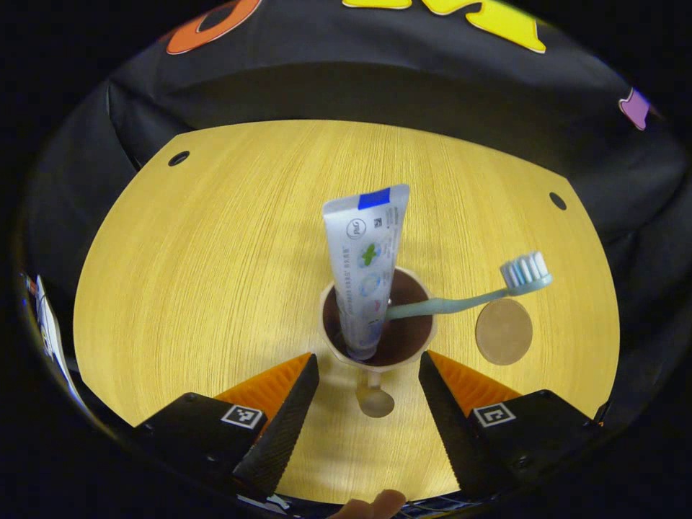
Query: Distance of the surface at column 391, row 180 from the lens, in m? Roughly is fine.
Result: About 0.33m.
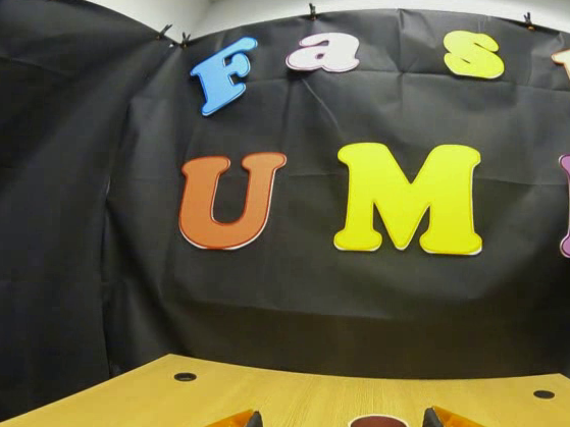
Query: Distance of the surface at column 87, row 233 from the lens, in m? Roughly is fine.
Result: About 0.82m.
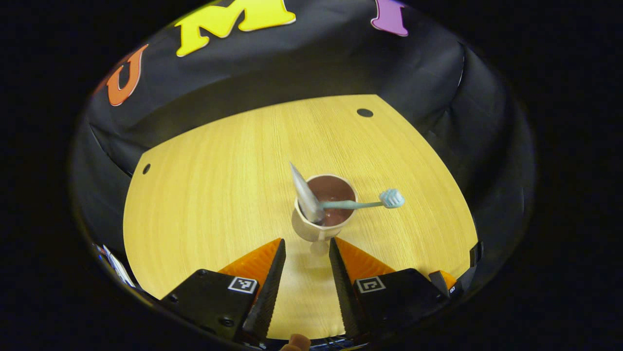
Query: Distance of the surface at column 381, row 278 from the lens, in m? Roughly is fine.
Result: About 0.06m.
